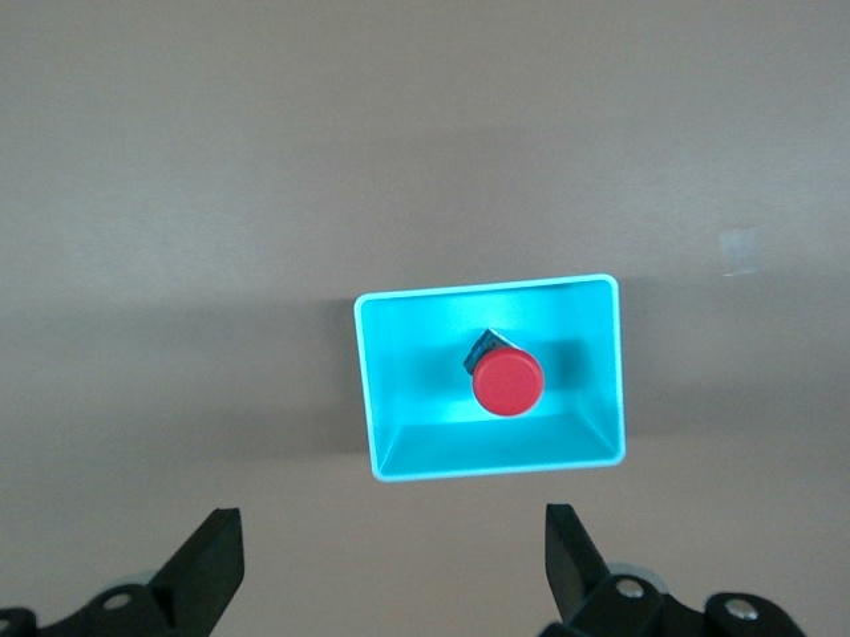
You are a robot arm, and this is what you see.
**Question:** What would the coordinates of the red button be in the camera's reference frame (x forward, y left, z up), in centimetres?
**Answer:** (27.2, -4.1, -2.7)

